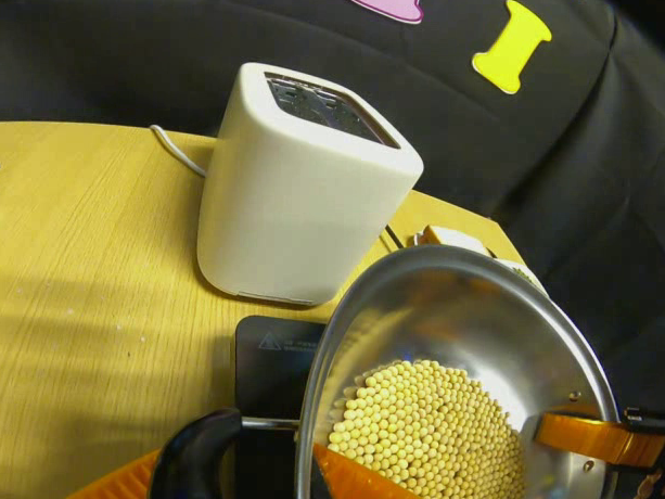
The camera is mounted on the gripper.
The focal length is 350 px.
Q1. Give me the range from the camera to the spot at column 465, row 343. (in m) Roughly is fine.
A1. 0.25

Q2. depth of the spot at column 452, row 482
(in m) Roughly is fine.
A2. 0.16

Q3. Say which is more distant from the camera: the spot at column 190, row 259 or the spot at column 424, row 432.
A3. spot at column 190, row 259

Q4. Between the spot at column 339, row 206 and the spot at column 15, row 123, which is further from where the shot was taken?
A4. spot at column 15, row 123

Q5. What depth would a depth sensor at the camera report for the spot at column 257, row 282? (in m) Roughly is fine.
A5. 0.26

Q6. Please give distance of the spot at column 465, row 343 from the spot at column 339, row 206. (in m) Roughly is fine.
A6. 0.15

